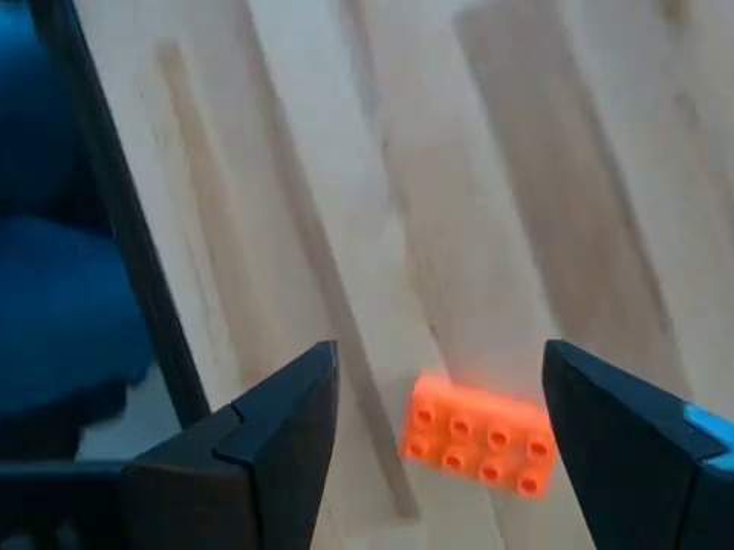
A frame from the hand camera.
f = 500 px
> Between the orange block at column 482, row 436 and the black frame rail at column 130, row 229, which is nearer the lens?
The orange block.
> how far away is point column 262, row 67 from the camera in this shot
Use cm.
Around 24.5 centimeters.
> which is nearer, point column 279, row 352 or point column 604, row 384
Point column 604, row 384.
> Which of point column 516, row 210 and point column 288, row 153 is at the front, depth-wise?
Point column 516, row 210.
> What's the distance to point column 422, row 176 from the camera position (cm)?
Around 22.4 centimeters.
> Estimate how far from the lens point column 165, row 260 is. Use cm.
Around 27.2 centimeters.
